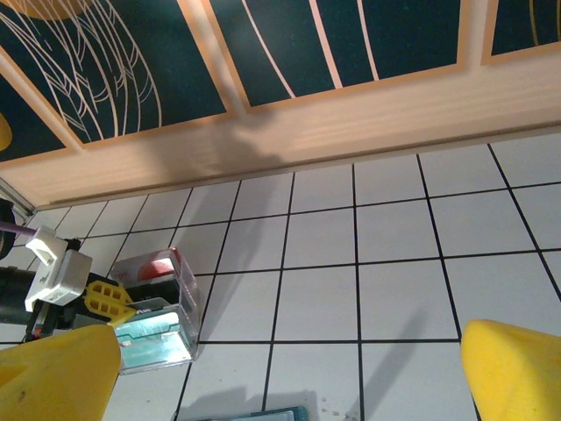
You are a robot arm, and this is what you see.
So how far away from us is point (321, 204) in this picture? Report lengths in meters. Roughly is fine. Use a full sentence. Point (321, 204) appears at a camera distance of 0.53 m.
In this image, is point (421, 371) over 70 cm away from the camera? no
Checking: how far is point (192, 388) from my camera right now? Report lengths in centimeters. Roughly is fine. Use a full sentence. The camera sees point (192, 388) at a depth of 39 cm.
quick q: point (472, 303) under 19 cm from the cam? no
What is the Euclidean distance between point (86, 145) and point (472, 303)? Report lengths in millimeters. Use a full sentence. The estimated distance from point (472, 303) to point (86, 145) is 691 mm.
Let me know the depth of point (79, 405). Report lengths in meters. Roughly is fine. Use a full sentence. In camera coordinates, point (79, 405) has a depth of 0.08 m.
